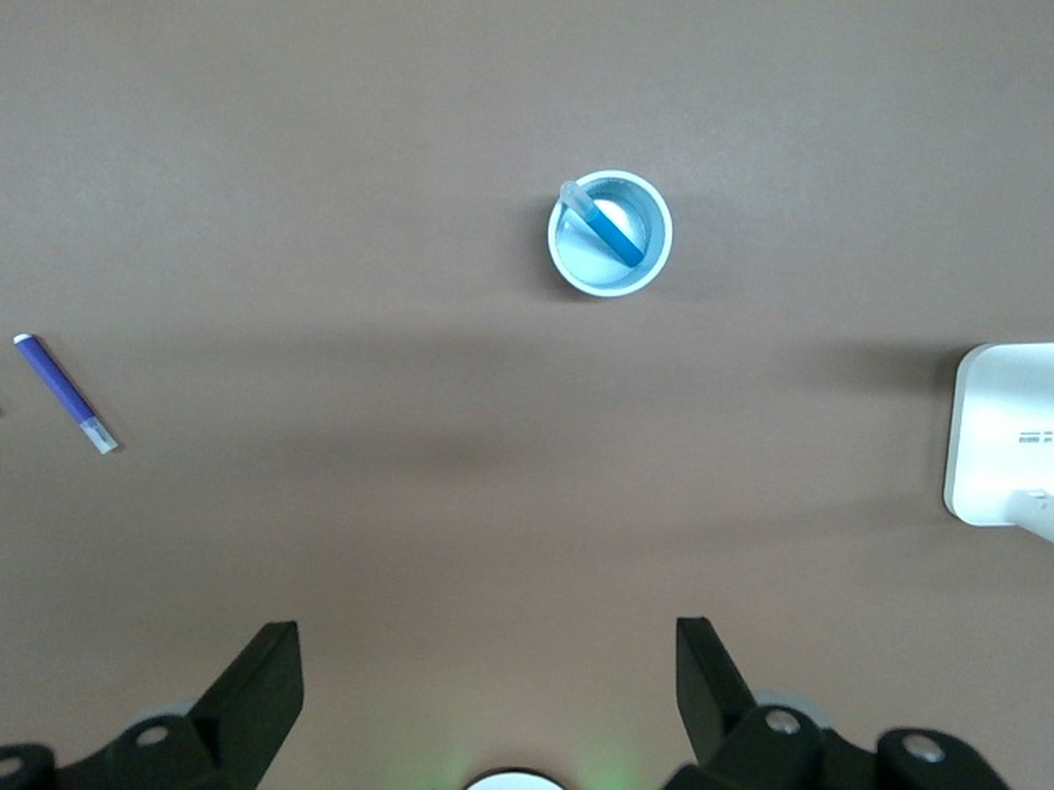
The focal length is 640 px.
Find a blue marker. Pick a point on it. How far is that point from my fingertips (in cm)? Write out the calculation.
Where the fingertips would meet: at (488, 629), depth ≈ 16.4 cm
Blue marker: at (35, 353), depth ≈ 59.0 cm
Forward = object depth − fingertip depth = 59.0 − 16.4 = 42.6 cm
Right of the fingertips ≈ -45.3 cm
Down from the fingertips ≈ -10.1 cm
Total distance = √(forward² + right² + down²) = √(42.6² + (-45.3)² + (-10.1)²) = 63.0 cm
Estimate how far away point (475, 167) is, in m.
0.547
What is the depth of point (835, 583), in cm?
62.1
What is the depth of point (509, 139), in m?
0.541
